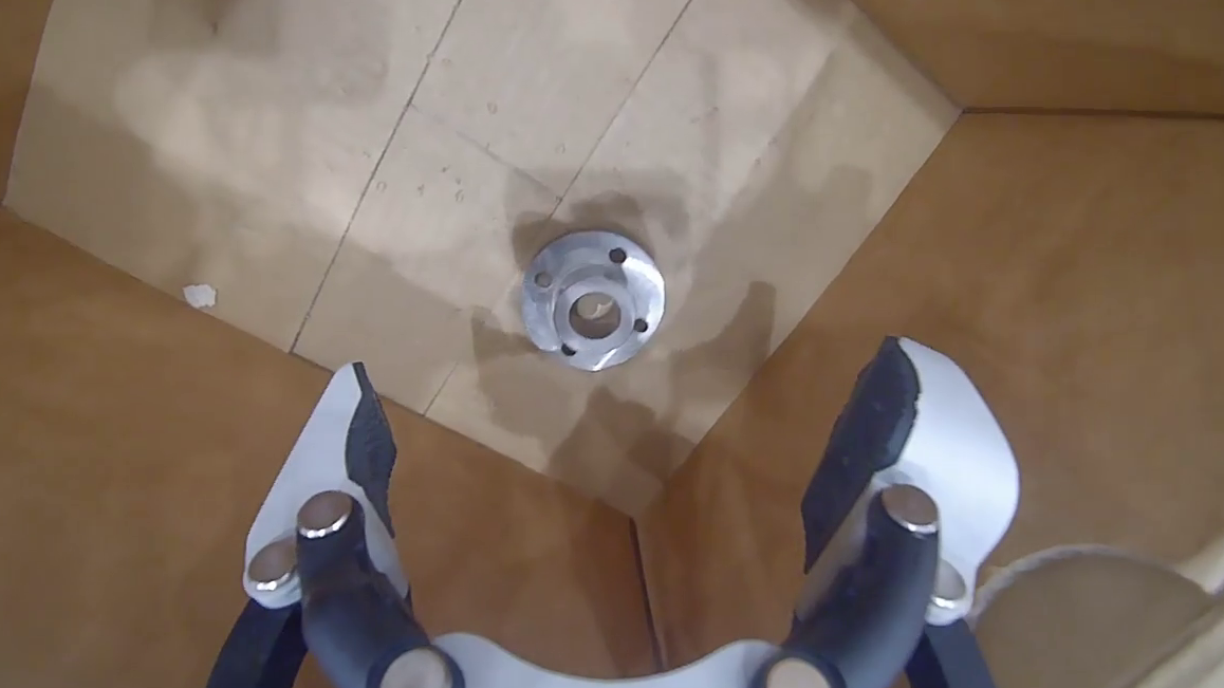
From the lens, the shiny metal flange at (592, 301) is about 19.8cm away.
The shiny metal flange at (592, 301) measures 5.4cm across.
